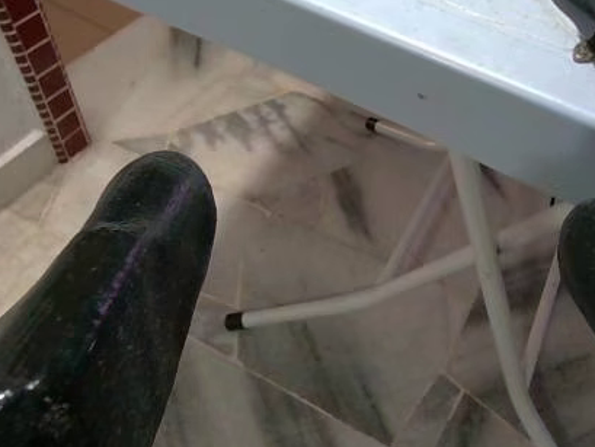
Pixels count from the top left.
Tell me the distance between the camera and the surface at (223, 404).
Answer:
Estimated at 34.5 inches.
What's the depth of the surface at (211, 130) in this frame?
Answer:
The surface at (211, 130) sits about 44.1 inches away.
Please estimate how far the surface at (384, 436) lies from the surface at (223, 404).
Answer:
approx 9.2 inches
